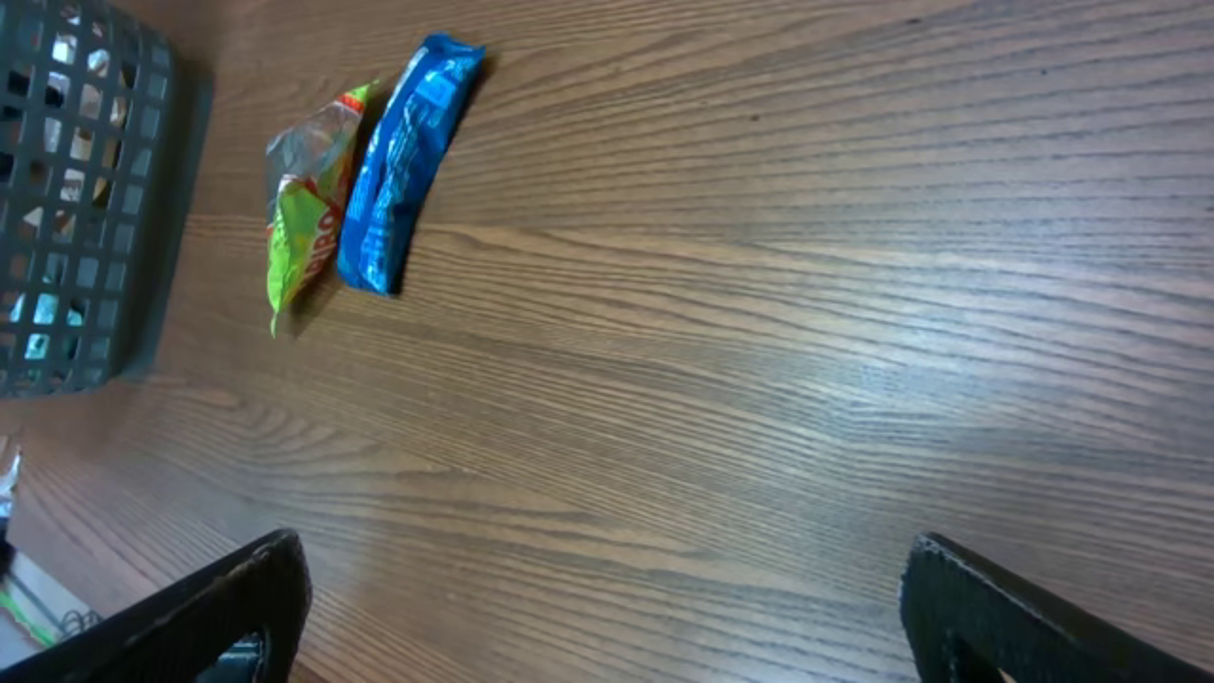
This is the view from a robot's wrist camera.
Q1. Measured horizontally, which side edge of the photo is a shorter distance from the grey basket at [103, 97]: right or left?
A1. left

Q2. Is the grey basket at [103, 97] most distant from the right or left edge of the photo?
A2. right

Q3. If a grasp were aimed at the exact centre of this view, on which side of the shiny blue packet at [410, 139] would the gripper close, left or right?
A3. right

